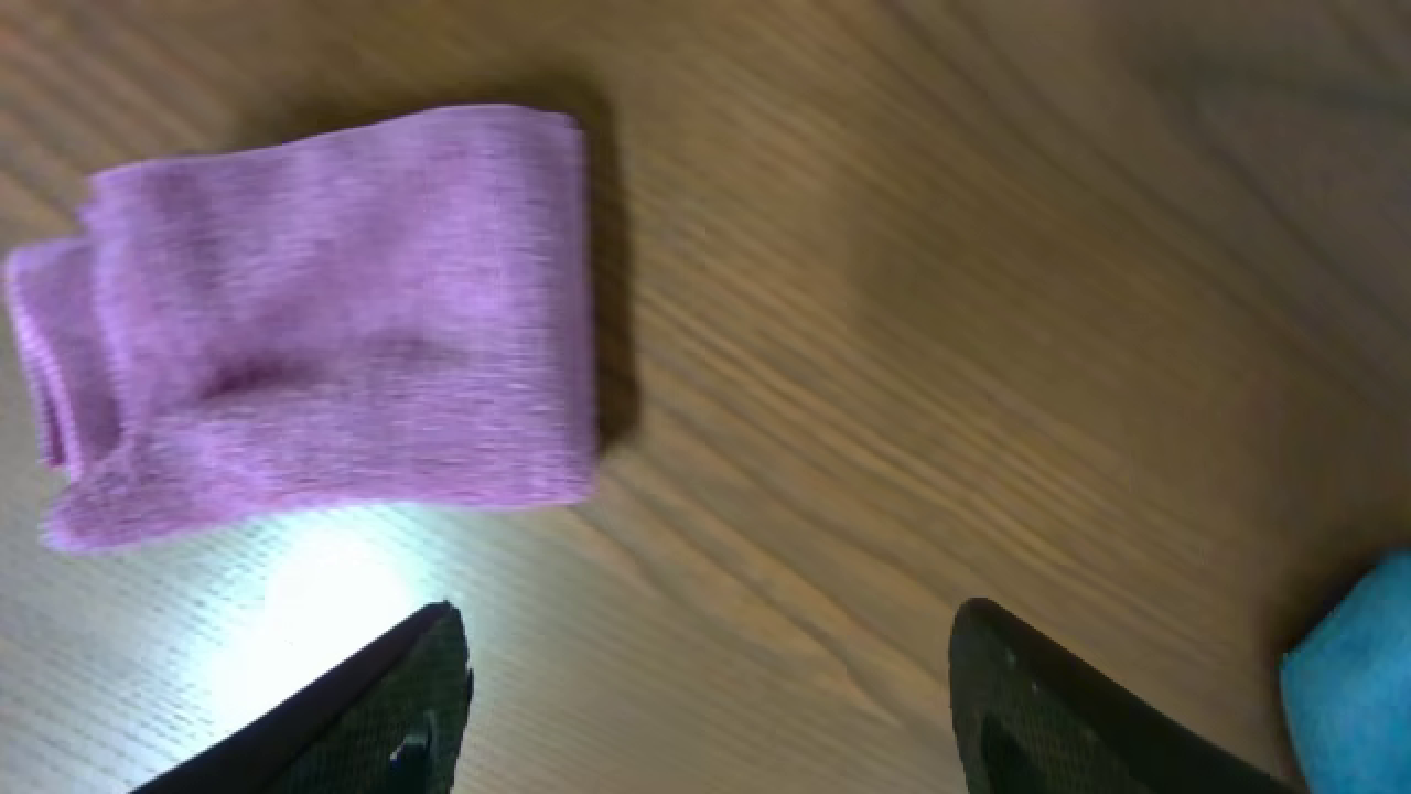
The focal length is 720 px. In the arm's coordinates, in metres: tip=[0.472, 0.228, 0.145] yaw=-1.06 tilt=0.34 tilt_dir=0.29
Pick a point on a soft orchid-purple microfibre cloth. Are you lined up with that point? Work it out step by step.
Soft orchid-purple microfibre cloth: pixel (305, 323)
Where the gripper would land: (665, 450)
Offset right in the image ≈ -0.103 m
Offset up in the image ≈ 0.043 m
Image right, in the arm's axes = (cos(yaw), sin(yaw)) = (cos(-1.06), sin(-1.06)) = (0.489, -0.872)
Image up, in the arm's axes = (-sin(yaw), cos(yaw)) = (0.872, 0.489)
Move = offset right × image right + offset up × image up = -0.103 × (0.489, -0.872) + 0.043 × (0.872, 0.489) = (-0.013, 0.111) m
New position = tip + move = (0.472, 0.228) + (-0.013, 0.111) = (0.459, 0.339) m
Distance to move = √((-0.013)² + 0.111²) = 0.112 m
Lined up (within 0.02 m)? 0.112 ≥ 0.02, so no
